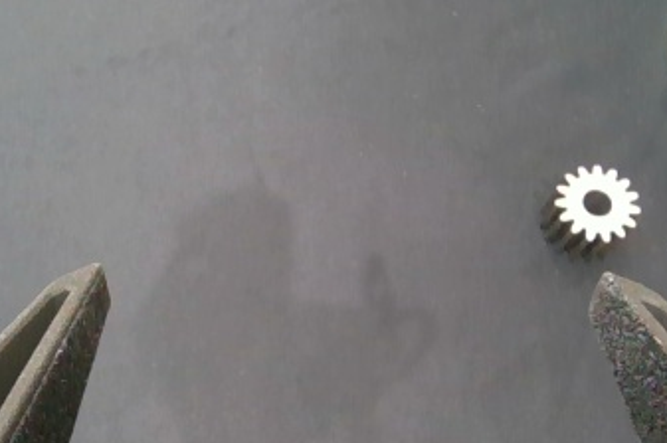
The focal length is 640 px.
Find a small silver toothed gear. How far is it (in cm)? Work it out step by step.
Pixel: (588, 212)
Endpoints: (565, 250), (617, 177)
Size in the image = √((617 - 565)² + (250 - 177)²) = 90 px
Real size ≈ 4.4 cm
Distance = focal length · real size / size in the image = 640 · 4.4 / 90 = 31.3 cm
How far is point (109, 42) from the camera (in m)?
0.386
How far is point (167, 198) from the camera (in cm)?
35.7
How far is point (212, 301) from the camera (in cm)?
34.0
